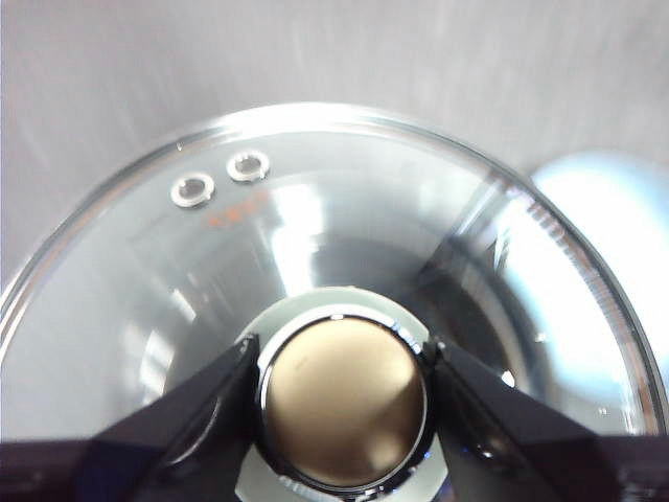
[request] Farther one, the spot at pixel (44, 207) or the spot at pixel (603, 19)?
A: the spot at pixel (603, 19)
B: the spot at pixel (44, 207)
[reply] A
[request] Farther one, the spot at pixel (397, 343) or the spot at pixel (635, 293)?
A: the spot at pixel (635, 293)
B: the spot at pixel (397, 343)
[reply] A
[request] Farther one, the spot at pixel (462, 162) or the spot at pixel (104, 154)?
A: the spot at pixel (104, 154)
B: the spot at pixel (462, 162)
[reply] A
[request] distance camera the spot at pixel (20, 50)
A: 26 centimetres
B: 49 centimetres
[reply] B
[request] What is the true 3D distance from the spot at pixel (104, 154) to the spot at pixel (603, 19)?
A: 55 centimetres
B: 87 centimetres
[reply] A
